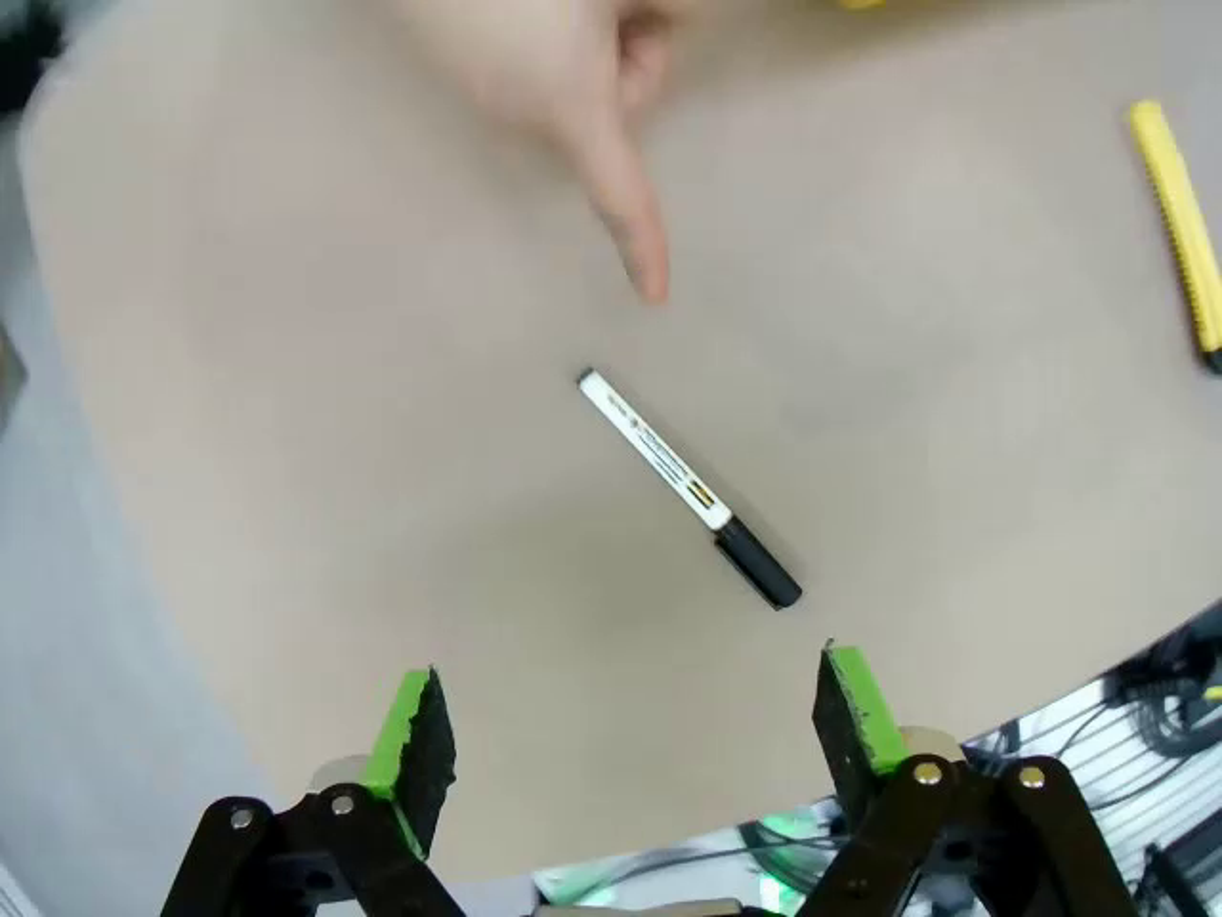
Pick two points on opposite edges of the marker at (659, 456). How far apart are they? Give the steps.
Physical span ≈ 13.7 cm
Edge pixels: (585, 373), (791, 603)
Span in pixels = √((791 - 585)² + (603 - 373)²) = 309 px
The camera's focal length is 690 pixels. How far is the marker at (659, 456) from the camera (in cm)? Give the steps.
Distance from the camera = focal length · physical span / span in pixels = 690 · 13.7 / 309 = 30.6 cm
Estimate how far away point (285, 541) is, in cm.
32.5
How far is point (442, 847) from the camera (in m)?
0.36
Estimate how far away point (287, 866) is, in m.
0.09
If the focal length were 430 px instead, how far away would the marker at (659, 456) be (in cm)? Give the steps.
Distance from the camera = focal length · physical span / span in pixels = 430 · 13.7 / 309 = 19.1 cm
